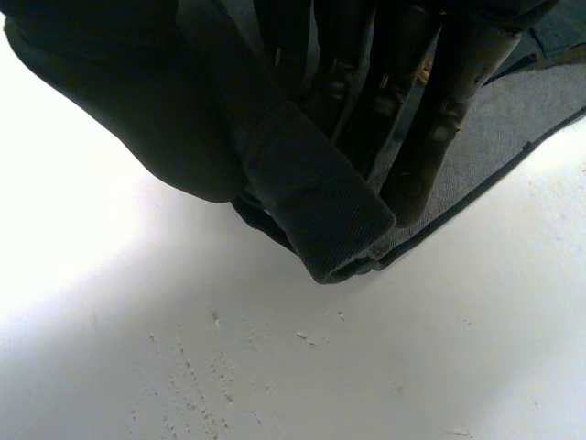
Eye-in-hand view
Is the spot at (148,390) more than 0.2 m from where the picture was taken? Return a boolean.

false

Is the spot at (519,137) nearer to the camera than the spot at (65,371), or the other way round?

The spot at (65,371) sits closer.

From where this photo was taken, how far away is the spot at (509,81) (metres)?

Close to 0.205 m.

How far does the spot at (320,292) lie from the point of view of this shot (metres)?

Roughly 0.132 m from the viewpoint.

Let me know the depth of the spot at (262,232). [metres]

Roughly 0.135 m.

